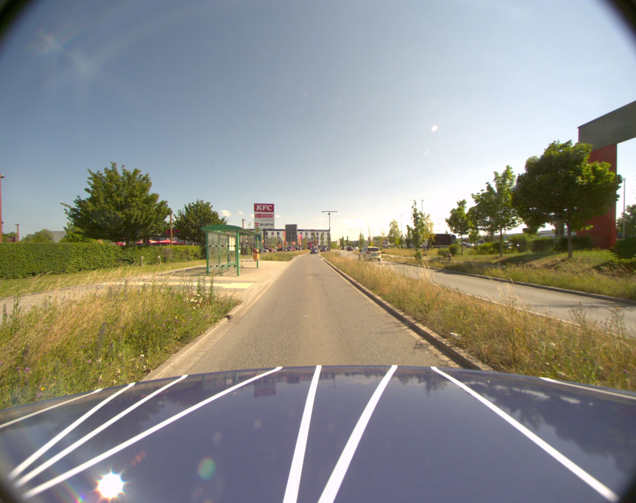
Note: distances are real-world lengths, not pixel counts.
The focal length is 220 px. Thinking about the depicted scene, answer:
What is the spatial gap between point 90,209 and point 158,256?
16.5 ft

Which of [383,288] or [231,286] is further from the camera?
[231,286]

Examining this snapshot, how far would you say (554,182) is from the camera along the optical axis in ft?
47.5

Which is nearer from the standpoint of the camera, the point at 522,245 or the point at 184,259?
the point at 184,259

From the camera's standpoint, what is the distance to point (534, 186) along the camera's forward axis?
1505cm

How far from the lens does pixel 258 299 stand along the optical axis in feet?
25.4

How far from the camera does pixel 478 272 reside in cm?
1259

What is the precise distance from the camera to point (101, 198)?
43.6ft

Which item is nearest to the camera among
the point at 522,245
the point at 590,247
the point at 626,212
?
the point at 590,247

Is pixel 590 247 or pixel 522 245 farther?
pixel 522 245

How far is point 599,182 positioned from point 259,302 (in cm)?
2100

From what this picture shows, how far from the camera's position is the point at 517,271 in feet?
34.1

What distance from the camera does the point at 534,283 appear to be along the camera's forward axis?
9439 mm

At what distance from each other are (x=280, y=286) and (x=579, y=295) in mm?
11149

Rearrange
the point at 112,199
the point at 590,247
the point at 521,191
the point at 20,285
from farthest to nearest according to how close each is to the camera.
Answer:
1. the point at 590,247
2. the point at 521,191
3. the point at 112,199
4. the point at 20,285

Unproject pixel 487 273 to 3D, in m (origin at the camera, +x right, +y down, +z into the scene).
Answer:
(8.97, 1.03, 11.88)

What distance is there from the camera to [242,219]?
35.0 m

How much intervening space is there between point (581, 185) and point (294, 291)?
17.6 metres

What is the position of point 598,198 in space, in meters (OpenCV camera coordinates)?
(17.65, -3.51, 14.10)

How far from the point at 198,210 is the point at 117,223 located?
10612 mm

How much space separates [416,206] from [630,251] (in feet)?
42.5

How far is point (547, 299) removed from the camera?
7.34 meters

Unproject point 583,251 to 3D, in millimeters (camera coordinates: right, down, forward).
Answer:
(22022, -183, 18589)
